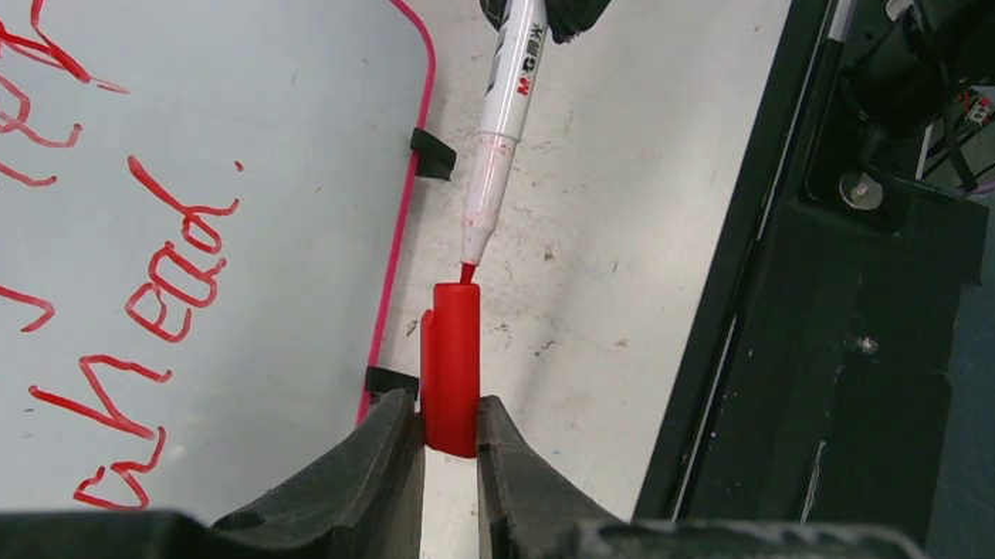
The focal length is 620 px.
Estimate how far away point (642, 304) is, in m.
0.375
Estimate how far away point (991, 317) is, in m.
0.387
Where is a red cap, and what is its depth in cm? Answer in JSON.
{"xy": [452, 321], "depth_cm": 13.5}
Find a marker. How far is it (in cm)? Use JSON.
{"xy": [523, 24], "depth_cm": 12.6}
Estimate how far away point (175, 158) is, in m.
0.246
